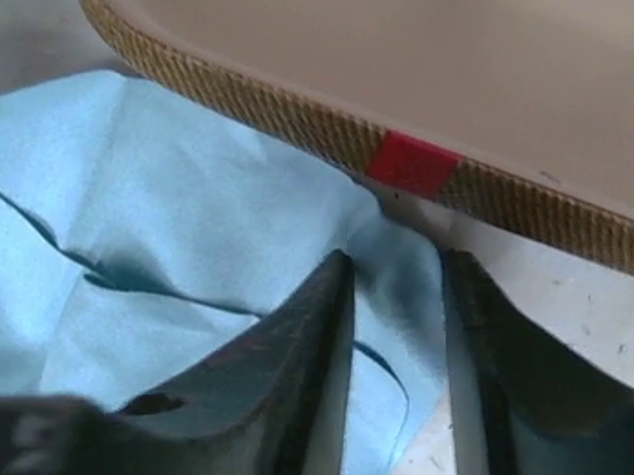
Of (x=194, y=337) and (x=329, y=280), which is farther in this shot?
(x=194, y=337)

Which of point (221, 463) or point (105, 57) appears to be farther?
point (105, 57)

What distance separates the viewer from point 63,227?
15.9 cm

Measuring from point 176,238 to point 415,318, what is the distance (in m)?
0.053

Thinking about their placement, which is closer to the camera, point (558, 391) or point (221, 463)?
point (221, 463)

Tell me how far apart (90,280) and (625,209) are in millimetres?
114

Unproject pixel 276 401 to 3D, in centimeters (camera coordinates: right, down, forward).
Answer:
(-0.4, 1.7, 7.7)

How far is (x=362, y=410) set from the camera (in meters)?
0.163

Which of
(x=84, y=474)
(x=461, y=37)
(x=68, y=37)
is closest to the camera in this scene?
(x=84, y=474)

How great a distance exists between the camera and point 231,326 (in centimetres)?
16.0

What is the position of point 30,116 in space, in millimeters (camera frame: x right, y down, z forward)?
(-57, -25, 150)

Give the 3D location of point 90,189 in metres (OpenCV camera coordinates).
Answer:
(-0.046, -0.010, 0.155)

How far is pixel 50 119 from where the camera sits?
0.150 meters

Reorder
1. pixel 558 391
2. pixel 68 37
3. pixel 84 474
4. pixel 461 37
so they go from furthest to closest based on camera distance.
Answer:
pixel 68 37
pixel 461 37
pixel 558 391
pixel 84 474

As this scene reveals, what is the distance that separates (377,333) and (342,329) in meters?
0.030

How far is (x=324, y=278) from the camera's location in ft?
0.414

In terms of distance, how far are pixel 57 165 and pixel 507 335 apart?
3.98 inches

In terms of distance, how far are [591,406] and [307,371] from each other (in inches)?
1.33

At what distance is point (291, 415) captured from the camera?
0.075m

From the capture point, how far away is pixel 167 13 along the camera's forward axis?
3.59 inches

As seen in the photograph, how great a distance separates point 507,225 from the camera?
9.1 cm

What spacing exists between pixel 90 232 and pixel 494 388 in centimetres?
10.5

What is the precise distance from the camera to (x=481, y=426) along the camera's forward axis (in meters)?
0.084
